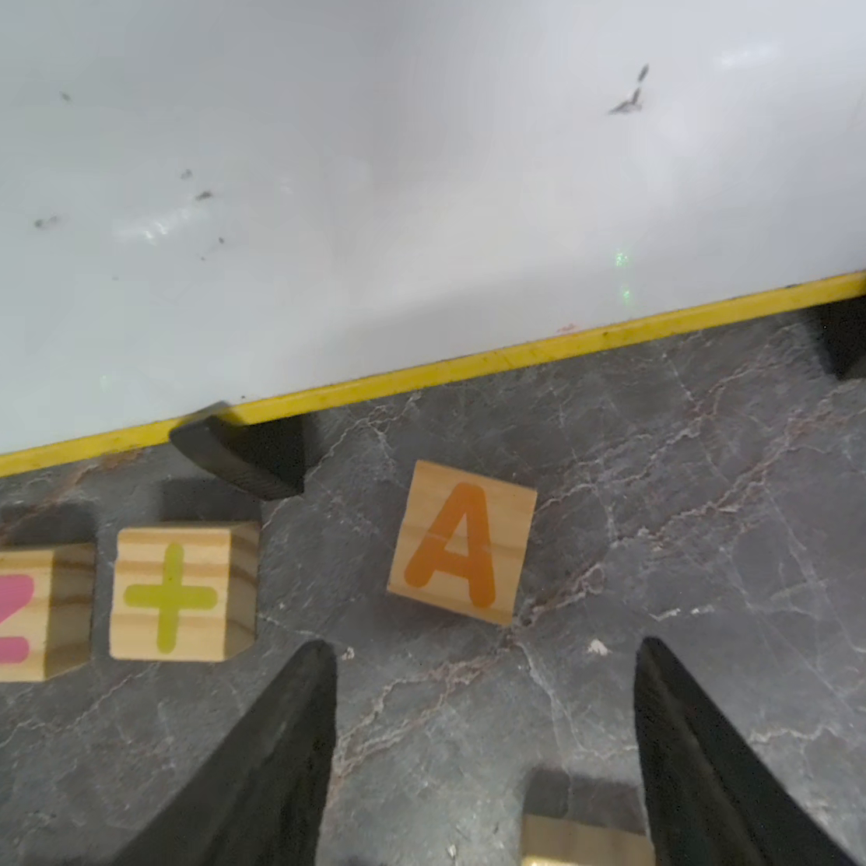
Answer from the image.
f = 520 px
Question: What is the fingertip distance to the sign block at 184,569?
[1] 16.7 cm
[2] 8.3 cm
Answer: 2

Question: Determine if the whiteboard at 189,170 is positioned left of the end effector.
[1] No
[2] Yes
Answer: 2

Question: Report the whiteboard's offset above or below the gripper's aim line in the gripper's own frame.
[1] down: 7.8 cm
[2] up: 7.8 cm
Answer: 2

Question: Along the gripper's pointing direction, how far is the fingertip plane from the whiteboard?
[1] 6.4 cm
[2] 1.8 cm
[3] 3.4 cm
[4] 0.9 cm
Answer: 3

